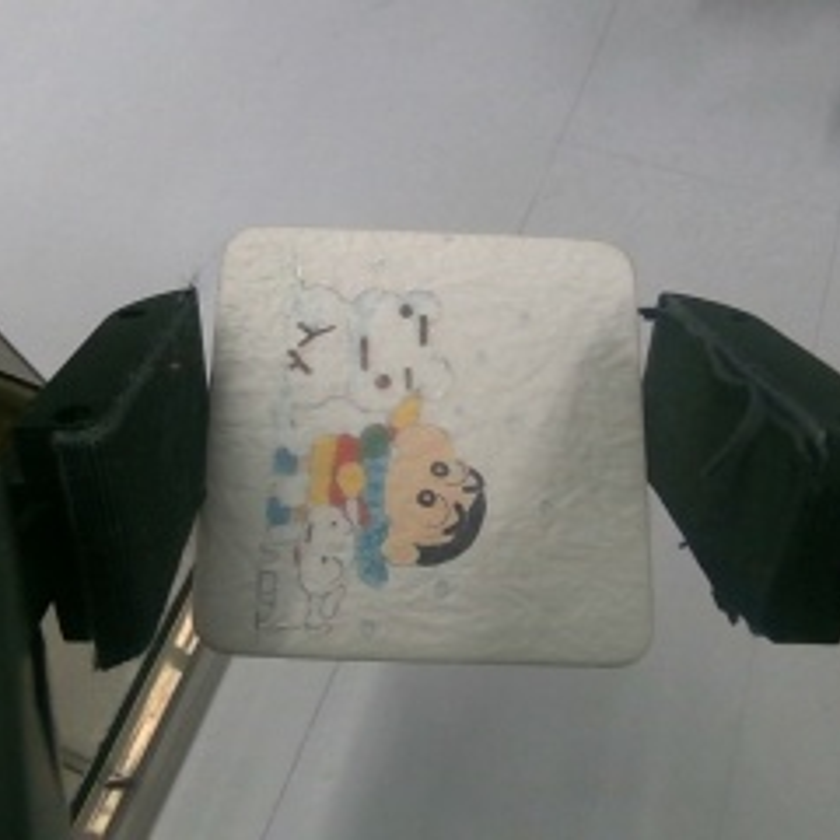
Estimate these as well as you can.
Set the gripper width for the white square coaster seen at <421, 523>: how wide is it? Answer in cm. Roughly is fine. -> It's about 5cm across.
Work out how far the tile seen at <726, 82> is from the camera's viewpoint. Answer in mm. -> That's 266mm.
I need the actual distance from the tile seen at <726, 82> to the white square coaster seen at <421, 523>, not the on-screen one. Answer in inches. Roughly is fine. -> Just about 10in.
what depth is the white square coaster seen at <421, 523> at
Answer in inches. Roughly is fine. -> Approximately 4in.
